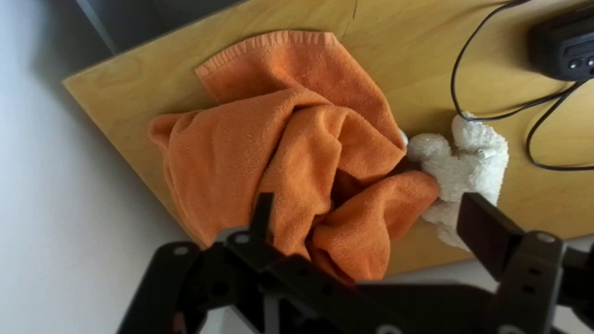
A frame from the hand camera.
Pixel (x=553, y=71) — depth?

33.5 cm or so.

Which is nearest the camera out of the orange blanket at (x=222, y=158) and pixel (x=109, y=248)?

I'd say the orange blanket at (x=222, y=158).

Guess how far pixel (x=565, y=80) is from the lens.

It's 33.9 cm away.

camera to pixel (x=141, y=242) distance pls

I'd say 52.2 cm.

